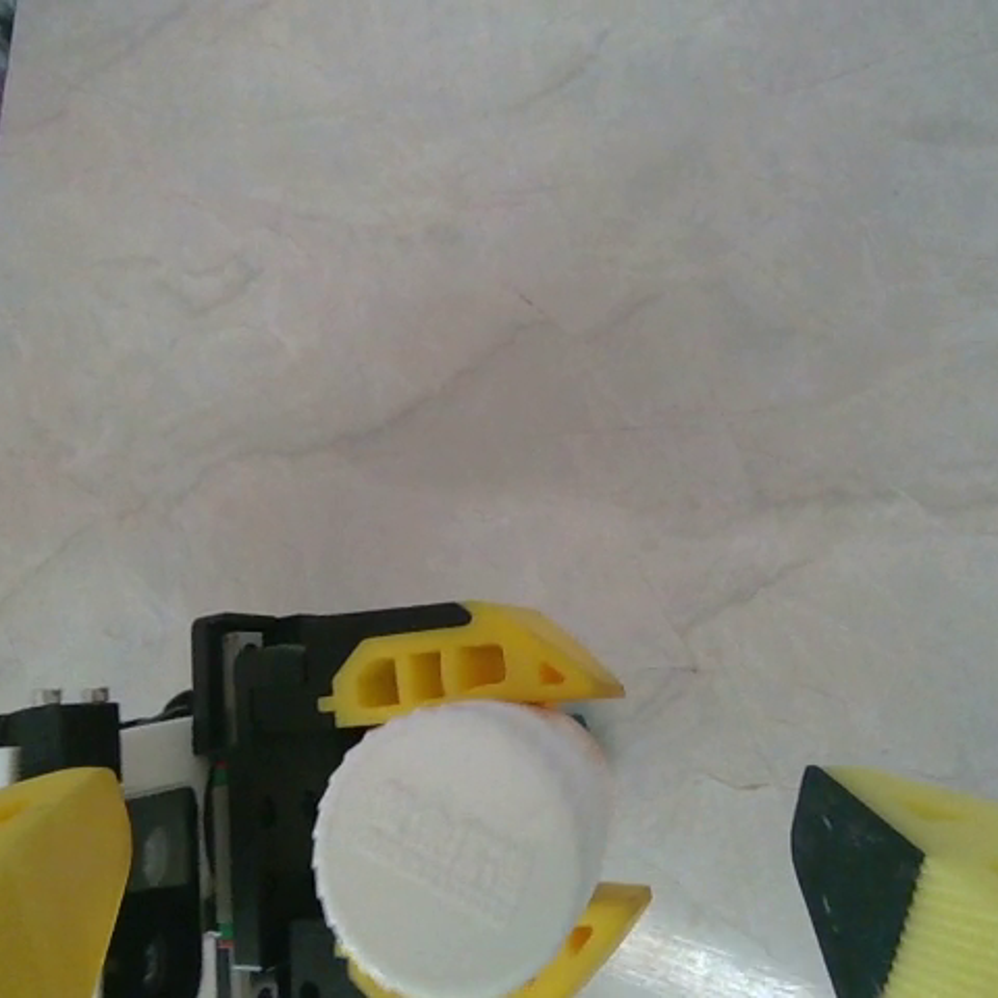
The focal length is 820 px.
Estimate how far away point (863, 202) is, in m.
0.346
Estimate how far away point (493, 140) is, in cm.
43.9
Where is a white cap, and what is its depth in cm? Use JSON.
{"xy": [464, 820], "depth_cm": 11.5}
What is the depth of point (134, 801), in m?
0.174
